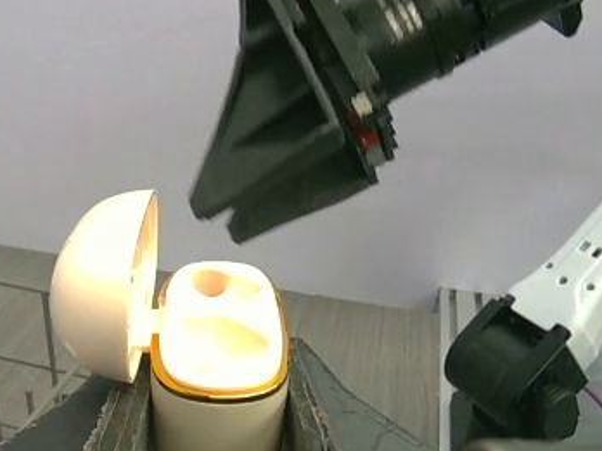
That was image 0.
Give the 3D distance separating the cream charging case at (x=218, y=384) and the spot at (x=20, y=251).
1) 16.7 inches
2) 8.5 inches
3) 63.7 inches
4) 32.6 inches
4

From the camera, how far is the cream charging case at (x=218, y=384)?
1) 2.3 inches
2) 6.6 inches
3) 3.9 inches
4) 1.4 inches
3

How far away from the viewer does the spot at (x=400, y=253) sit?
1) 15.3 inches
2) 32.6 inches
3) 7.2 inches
2

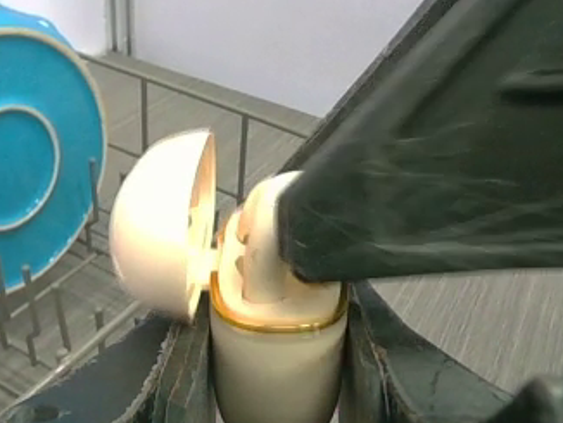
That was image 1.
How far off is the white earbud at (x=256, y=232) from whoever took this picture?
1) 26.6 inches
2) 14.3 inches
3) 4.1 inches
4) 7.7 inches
3

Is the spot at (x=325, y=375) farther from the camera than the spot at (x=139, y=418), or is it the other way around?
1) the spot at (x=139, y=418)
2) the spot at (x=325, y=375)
2

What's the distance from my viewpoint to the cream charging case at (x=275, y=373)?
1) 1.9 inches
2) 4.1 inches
2

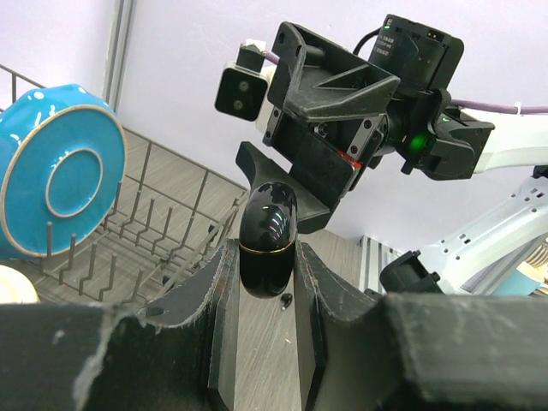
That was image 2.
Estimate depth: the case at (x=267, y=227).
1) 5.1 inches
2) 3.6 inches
1

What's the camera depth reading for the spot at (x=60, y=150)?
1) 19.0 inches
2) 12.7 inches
2

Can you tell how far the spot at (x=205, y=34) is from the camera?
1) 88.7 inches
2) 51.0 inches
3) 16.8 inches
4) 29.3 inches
4

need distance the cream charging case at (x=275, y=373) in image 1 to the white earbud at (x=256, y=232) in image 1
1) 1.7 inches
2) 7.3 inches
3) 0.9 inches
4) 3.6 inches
3

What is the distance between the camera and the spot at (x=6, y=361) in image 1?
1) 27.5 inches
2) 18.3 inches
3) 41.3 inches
2

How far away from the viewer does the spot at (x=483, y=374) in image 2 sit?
1.2 inches.

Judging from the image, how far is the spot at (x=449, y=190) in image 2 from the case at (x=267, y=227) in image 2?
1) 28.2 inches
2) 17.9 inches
1

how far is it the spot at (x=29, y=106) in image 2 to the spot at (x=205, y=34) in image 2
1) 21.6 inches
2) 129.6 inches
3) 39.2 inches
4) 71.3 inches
1

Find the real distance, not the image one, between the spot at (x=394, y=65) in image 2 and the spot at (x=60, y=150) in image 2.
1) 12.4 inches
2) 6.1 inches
1

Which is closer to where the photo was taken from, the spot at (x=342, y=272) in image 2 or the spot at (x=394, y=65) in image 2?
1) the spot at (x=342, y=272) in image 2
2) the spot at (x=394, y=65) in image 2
2

